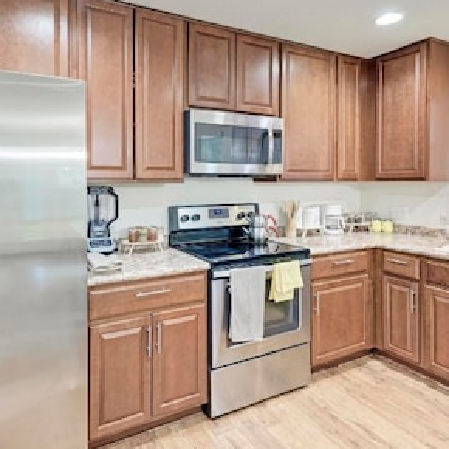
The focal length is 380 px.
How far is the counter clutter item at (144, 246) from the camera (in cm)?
247.5
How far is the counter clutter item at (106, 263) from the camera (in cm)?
196.7
